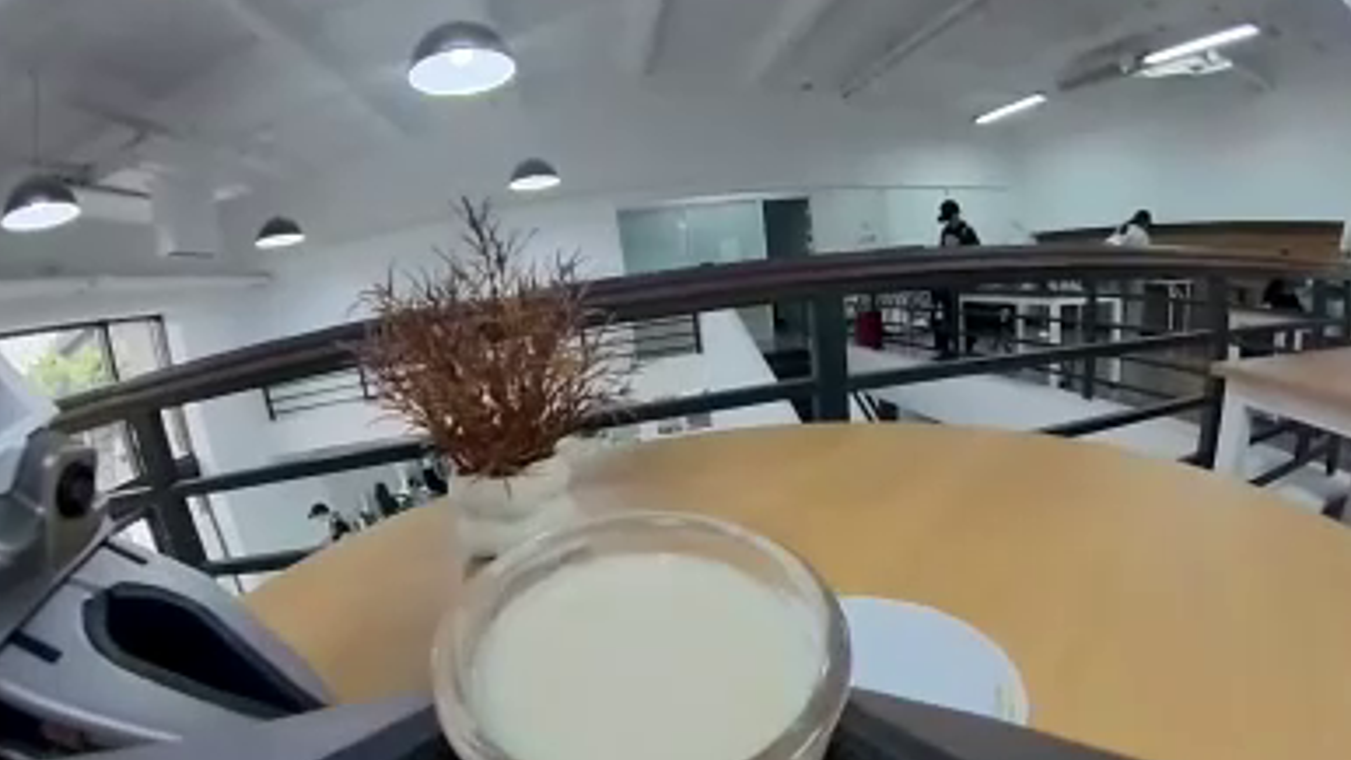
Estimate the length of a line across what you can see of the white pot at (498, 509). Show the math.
Real size: about 9.6 cm
Edges: (457, 519), (567, 497)
Apparent size = sqrt((567 - 457)^2 + (519 - 497)^2) = 112 px
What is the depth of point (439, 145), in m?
4.861
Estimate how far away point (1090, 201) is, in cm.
448.8
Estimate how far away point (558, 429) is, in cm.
40.3
